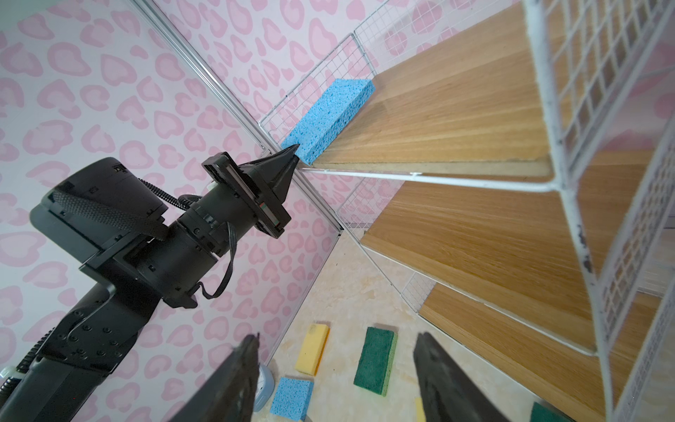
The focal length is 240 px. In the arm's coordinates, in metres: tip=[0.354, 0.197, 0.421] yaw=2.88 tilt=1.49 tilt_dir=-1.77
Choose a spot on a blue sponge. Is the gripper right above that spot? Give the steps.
Blue sponge: pixel (348, 94)
Spot straight below the gripper: (333, 347)
Gap right in the picture ≈ 0.046 m
Gap up in the picture ≈ 0.263 m
Picture right, in the arm's axes = (cos(yaw), sin(yaw)) = (cos(2.88), sin(2.88)) = (-0.966, 0.259)
Picture up, in the arm's axes = (-sin(yaw), cos(yaw)) = (-0.259, -0.966)
Move = gap right * picture right + gap up * picture up = 0.046 * (-0.966, 0.259) + 0.263 * (-0.259, -0.966) = (-0.113, -0.242) m
New position = tip + move = (0.354, 0.197) + (-0.113, -0.242) = (0.241, -0.045) m
Length of the move = sqrt((-0.113)^2 + (-0.242)^2) = 0.267 m
Lined up (within 0.02 m)? 0.267 >= 0.02, so no
